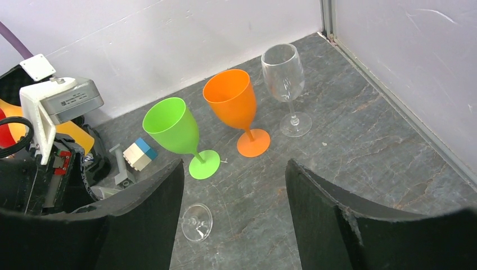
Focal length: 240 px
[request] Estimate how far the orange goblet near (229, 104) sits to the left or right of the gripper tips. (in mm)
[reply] Left: 11 mm
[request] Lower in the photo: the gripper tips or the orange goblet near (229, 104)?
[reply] The gripper tips
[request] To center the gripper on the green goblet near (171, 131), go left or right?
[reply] Left
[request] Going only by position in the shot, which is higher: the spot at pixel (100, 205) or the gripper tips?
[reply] The gripper tips
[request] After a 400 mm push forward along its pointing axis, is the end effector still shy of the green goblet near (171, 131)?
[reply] No
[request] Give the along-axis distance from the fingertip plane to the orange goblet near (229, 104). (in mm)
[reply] 202 mm
